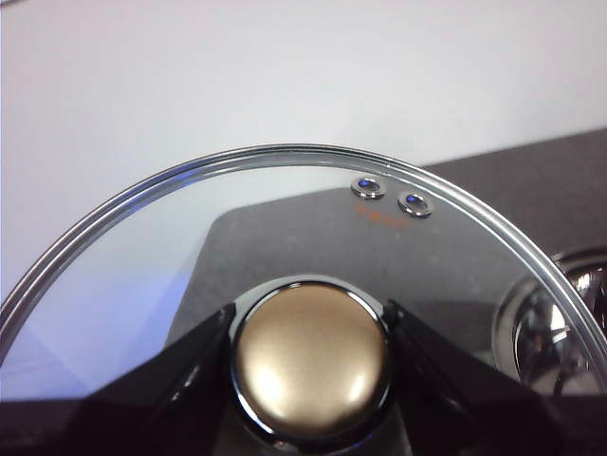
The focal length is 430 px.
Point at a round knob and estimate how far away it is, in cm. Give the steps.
Position in the image: (310, 370)
Edges: (236, 361), (386, 361)
Size in the image = 386 − 236 = 150 px
Physical size ≈ 3.5 cm
Distance from the camera = focal length × physical size / size in the image = 430 × 3.5 / 150 = 10.0 cm
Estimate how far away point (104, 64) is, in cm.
69.6
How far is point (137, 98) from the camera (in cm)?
73.6
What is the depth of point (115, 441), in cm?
6.3
